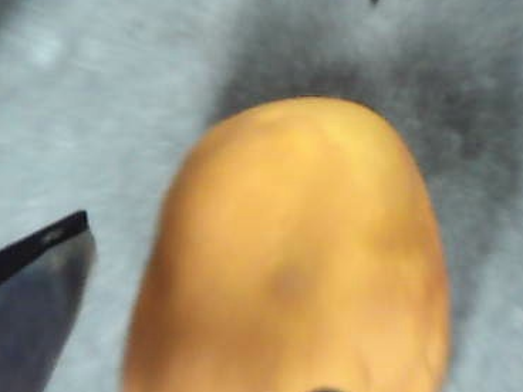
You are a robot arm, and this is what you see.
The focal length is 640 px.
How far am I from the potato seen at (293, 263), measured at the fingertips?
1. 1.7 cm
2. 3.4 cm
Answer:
2.
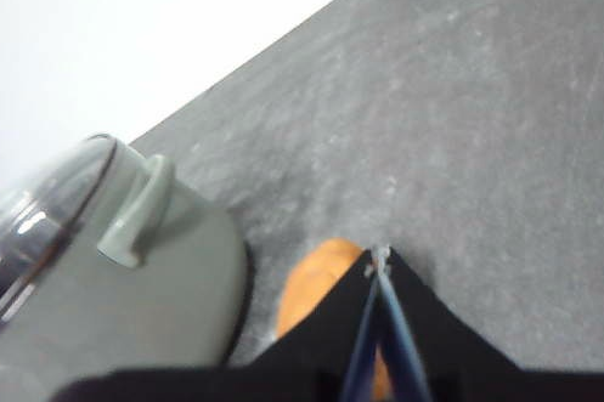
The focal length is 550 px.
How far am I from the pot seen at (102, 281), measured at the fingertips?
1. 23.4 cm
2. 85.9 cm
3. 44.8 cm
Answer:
1.
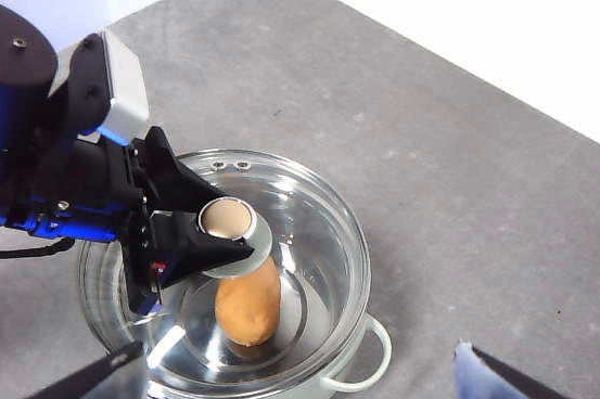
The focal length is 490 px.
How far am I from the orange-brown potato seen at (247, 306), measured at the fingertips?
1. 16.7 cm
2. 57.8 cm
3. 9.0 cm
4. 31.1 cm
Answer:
4.
